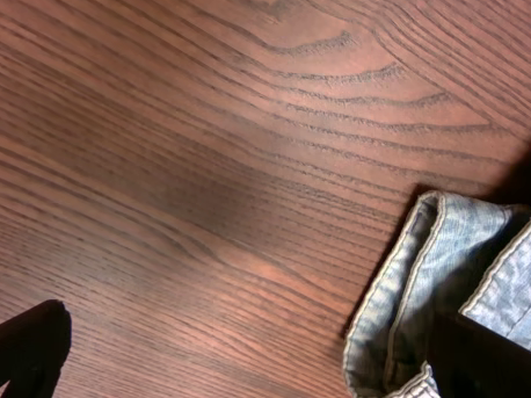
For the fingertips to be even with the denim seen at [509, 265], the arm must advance 4.0 in.
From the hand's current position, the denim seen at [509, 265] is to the right.
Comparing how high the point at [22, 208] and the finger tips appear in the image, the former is higher.
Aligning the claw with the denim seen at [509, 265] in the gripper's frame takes 5.8 in right and 2.3 in down.
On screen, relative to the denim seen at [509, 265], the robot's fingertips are lower.
